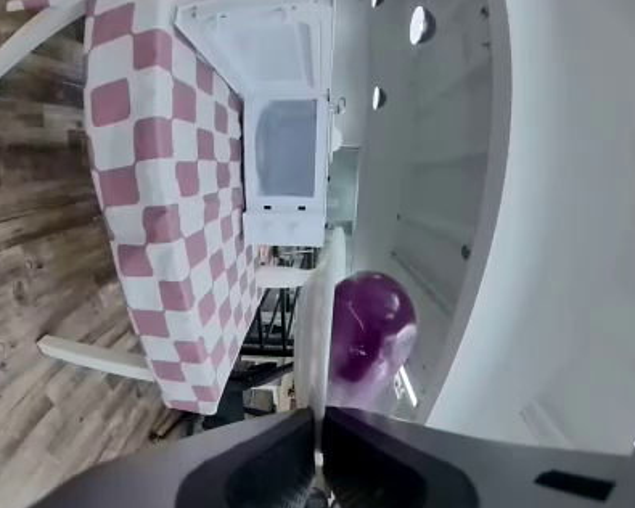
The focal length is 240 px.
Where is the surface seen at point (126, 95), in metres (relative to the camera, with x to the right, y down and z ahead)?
(-0.290, -0.257, 0.289)

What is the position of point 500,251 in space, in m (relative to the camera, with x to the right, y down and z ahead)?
(1.263, -0.048, 1.468)

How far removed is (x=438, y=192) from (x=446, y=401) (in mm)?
3363

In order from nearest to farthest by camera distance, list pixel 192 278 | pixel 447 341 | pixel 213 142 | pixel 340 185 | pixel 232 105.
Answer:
pixel 192 278
pixel 213 142
pixel 232 105
pixel 447 341
pixel 340 185

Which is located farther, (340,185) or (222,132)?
(340,185)

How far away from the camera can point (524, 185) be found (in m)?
1.340

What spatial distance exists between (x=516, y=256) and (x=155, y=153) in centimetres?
203.4

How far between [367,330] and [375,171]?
5.734m

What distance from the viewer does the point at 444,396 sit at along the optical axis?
1.845m

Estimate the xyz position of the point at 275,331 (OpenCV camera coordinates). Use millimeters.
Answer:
(-358, 664, 1977)

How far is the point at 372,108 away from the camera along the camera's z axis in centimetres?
497.6

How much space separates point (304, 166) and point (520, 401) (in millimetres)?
3061

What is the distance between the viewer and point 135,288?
40.4 centimetres

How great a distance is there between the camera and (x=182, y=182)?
393 mm

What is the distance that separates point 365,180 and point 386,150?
2.714 ft

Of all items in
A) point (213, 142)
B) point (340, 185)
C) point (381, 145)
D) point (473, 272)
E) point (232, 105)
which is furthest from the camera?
point (340, 185)

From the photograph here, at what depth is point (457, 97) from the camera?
3269 mm

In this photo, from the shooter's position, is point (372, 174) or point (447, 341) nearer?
point (447, 341)

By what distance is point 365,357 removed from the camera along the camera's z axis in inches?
4.10

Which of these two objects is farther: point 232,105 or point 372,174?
point 372,174

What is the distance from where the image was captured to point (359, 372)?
0.104m

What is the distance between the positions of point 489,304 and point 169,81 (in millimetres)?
2076

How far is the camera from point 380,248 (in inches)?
239.15
